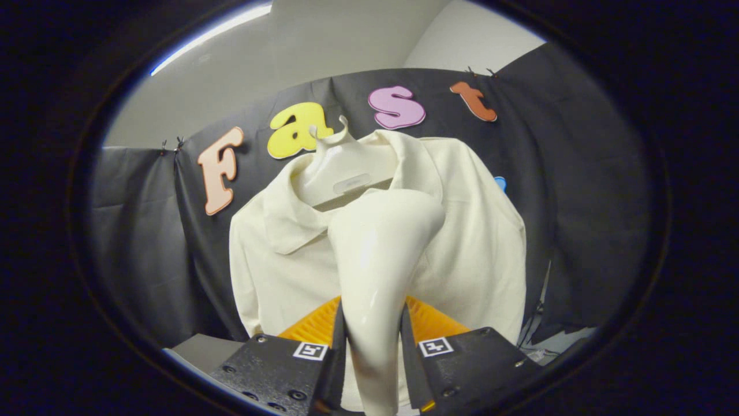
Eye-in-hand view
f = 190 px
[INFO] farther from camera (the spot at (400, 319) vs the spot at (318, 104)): spot at (318, 104)
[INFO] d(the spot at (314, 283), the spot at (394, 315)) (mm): 159
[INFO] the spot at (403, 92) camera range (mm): 614
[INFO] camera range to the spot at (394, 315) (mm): 98
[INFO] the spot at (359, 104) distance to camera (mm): 604
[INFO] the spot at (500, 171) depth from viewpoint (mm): 579
